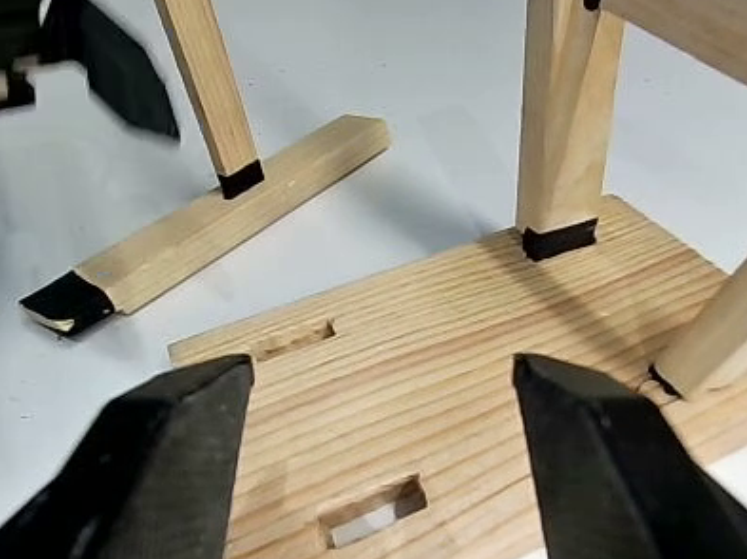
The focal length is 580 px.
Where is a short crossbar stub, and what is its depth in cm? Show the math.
Position in the image: (198, 57)
Endpoints: (176, 60), (224, 44)
Apparent span = √((224 - 176)² + (60 - 44)²) = 51 px
Physical span ≈ 2.4 cm
Distance = focal length · physical span / apparent span = 580 · 2.4 / 51 = 27.3 cm
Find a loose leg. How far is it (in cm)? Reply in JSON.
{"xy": [248, 206], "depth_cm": 32.7}
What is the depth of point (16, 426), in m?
0.248
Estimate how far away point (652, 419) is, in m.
0.073
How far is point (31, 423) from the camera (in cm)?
24.9
